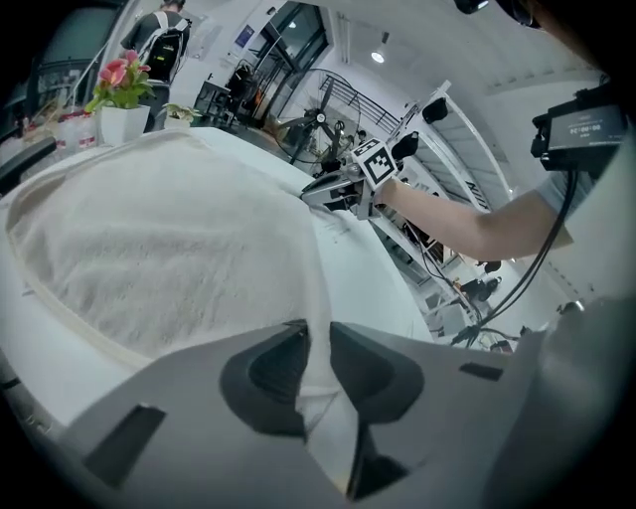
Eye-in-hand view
**Question:** In this picture, how far from the camera is point (233,204)? [cm]
**Answer:** 16.4 centimetres

**Question:** How much further away from here is point (345,282) than point (195,254)? [cm]
**Answer:** 10.0 centimetres

**Question:** Point (241,236) or point (395,132): which one is farther away from the camera?
**Answer:** point (395,132)

**Question:** how far is point (226,136) from point (195,254) in real life
[cm]
**Answer:** 52.6 centimetres

**Question:** Give an estimate of the distance between point (241,236) and point (233,204). [cm]
**Answer:** 5.2 centimetres

**Question:** From the camera's point of view, is point (226,136) more than 20 centimetres away? Answer yes or no.
**Answer:** yes

**Question:** If you stretched a string from point (395,132) straight to point (345,282), how long would it be? [cm]
**Answer:** 189.9 centimetres

